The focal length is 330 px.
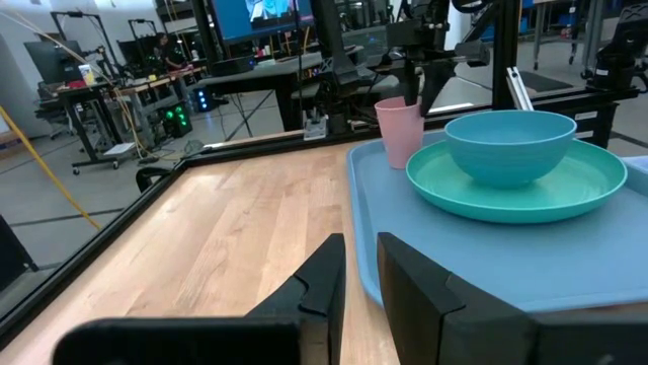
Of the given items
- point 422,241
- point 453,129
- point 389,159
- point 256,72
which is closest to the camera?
point 422,241

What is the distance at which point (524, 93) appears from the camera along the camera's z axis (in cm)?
65.1

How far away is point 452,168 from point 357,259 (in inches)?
9.91

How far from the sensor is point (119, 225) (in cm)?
52.7

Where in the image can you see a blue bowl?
(508, 143)

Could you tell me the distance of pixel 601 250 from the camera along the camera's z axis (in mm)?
309

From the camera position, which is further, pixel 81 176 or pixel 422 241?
pixel 81 176

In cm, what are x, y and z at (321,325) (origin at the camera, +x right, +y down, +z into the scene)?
(-0.1, 2.2, 5.2)

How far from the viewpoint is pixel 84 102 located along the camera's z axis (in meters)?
3.761

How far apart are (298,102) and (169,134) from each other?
3778 mm

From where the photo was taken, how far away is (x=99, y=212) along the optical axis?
2.822 meters

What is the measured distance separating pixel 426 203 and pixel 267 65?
41.14 inches

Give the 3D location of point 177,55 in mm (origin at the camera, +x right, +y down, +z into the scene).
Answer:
(-1994, -1754, 4356)

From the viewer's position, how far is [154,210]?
0.583 m

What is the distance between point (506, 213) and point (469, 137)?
174mm

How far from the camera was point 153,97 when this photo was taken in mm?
4152

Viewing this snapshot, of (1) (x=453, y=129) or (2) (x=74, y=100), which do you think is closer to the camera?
(1) (x=453, y=129)

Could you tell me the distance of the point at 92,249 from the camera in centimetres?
46.8
